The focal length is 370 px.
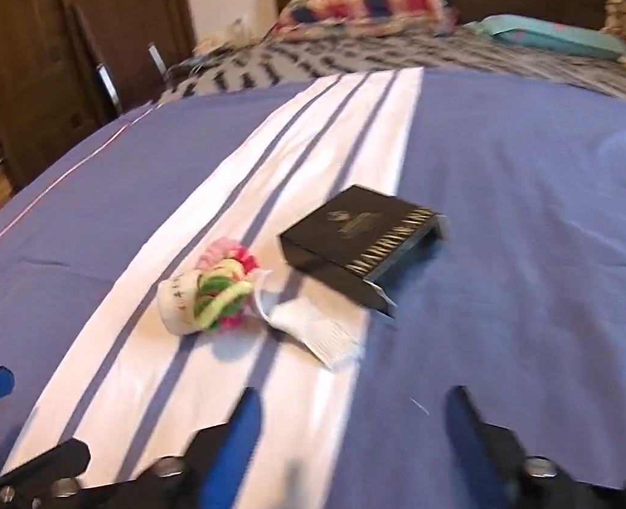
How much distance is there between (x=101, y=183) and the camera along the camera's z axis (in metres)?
0.47

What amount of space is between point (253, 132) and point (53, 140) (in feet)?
4.10

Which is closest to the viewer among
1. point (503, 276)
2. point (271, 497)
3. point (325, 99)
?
point (271, 497)

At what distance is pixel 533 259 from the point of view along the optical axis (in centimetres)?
20.4

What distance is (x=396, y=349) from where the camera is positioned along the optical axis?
0.17 meters

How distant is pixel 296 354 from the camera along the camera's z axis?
18.4 cm

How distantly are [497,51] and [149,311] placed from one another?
1062 mm

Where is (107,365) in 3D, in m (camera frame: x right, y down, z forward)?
(-0.131, 0.064, 0.202)

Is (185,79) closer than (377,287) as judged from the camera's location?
No

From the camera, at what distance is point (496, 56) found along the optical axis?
2.585 ft

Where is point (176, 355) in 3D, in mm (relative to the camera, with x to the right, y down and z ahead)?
(-79, 56, 199)

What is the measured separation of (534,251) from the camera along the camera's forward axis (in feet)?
0.69

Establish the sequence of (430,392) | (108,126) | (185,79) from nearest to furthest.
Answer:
(430,392) → (108,126) → (185,79)

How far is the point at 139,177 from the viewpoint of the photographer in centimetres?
43.7

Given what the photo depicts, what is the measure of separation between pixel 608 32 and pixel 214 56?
178.1 centimetres

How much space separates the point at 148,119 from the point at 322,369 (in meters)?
0.73

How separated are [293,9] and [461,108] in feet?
3.67

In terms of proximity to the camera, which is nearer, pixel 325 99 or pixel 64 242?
pixel 64 242

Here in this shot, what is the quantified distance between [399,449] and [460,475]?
28 mm

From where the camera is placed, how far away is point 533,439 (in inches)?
4.75

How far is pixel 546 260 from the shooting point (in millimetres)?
201

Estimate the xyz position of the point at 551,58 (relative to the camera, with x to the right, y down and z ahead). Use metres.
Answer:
(0.663, -0.606, 0.820)

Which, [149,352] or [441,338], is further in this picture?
[149,352]
